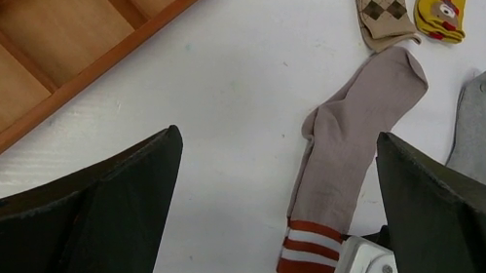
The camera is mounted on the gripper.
[request] Relative to the taupe sock located at <343, 129>, is steering to the left a move toward or away from it?
[reply] away from
[request] Would shoving the taupe sock located at <343, 129> leftward bring it closer to the middle of the picture?
[reply] yes
